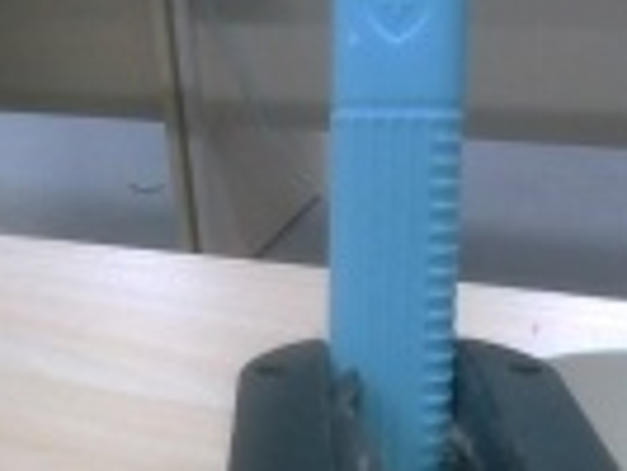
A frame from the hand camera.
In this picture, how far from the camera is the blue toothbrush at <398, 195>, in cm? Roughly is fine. about 9 centimetres
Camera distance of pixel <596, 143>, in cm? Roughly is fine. about 148 centimetres
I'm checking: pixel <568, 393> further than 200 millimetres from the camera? no
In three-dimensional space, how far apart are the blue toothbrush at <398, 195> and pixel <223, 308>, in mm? about 325 millimetres
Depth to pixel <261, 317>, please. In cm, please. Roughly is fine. about 40 centimetres
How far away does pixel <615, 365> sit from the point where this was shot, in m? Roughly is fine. about 0.18 metres
